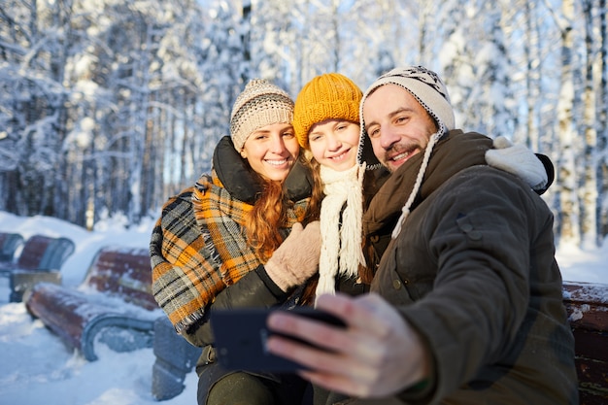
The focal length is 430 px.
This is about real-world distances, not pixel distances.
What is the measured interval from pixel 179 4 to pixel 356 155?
849 inches

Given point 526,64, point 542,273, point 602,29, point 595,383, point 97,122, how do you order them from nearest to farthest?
1. point 542,273
2. point 595,383
3. point 602,29
4. point 526,64
5. point 97,122

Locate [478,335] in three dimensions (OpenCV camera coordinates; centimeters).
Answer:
(34, 26, 84)

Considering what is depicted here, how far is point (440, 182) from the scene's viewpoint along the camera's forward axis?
59.5 inches

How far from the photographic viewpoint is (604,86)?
1187 cm

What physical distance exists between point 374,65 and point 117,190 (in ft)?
84.0

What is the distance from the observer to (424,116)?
194cm

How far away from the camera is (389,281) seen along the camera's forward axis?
1483 mm

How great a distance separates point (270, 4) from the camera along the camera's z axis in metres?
20.0

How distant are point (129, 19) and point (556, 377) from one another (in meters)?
22.6

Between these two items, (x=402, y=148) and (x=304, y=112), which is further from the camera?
(x=304, y=112)

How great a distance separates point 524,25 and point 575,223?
947 centimetres

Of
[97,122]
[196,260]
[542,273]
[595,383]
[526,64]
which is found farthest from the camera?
[97,122]

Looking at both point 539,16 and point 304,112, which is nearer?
point 304,112

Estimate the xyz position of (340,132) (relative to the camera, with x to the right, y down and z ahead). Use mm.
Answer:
(202, -387, 2404)

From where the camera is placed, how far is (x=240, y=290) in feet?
6.88

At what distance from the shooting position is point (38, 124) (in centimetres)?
1781

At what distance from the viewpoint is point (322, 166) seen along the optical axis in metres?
2.43

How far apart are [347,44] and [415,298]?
75.7 feet

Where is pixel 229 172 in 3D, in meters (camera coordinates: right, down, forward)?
(-0.41, -0.17, 2.42)

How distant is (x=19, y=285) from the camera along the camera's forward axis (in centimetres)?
720

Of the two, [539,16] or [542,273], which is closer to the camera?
[542,273]

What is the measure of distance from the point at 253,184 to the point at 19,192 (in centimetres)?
2012
